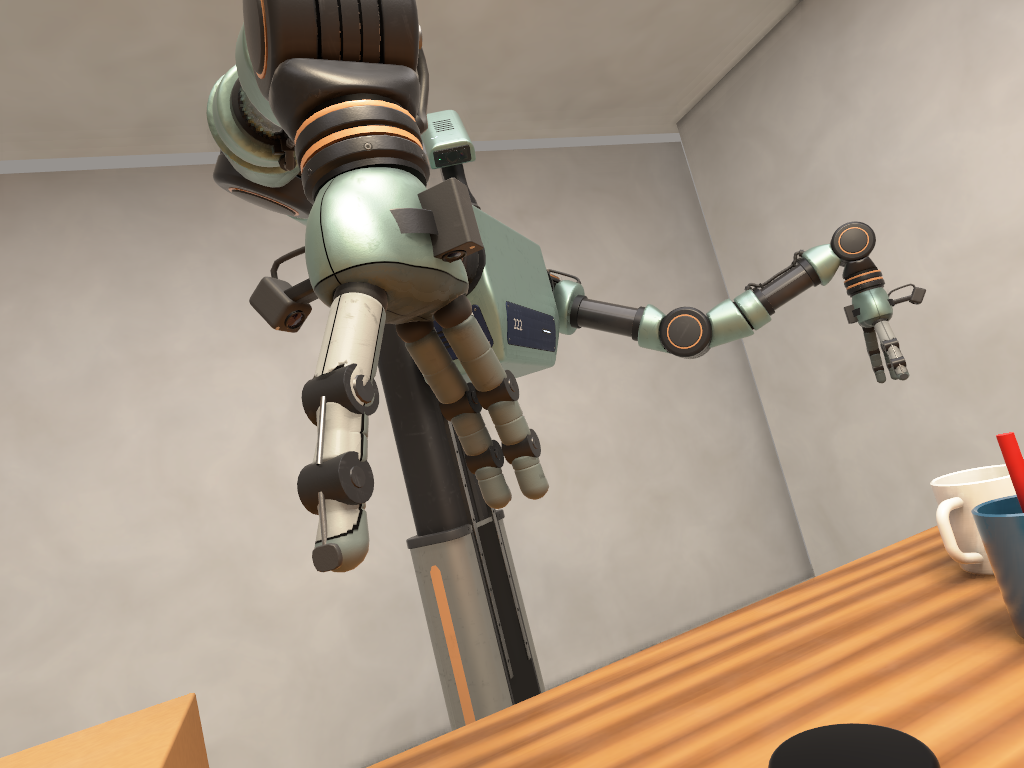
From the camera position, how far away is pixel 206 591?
2.53 meters

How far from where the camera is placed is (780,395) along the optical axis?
3332 millimetres

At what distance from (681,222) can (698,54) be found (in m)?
0.99

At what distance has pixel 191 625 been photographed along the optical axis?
248.6cm

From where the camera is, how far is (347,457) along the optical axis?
21.3 cm

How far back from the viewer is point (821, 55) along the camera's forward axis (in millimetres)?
2760

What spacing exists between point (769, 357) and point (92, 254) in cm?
322.2

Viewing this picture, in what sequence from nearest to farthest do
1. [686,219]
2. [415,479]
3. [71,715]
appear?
[415,479] < [71,715] < [686,219]

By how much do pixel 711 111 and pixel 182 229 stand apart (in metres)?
2.71

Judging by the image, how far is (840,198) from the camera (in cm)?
280.5

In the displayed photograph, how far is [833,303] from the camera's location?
2937 millimetres

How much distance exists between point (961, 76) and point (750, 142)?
101.4cm

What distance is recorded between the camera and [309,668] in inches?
102.35

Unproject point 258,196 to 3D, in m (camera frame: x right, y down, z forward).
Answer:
(-0.229, -0.169, 0.570)

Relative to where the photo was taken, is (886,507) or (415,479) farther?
(886,507)

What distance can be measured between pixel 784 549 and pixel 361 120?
3799 millimetres

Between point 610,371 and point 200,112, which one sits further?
point 610,371

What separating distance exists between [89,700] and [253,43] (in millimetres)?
2818

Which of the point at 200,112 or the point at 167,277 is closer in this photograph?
the point at 200,112

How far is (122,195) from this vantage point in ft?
8.92

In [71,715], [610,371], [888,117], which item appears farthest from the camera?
[610,371]

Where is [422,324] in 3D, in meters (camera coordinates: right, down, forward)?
(-0.045, -0.030, 0.317)

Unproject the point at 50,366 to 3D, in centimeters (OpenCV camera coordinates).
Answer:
(-182.5, -6.9, 249.8)
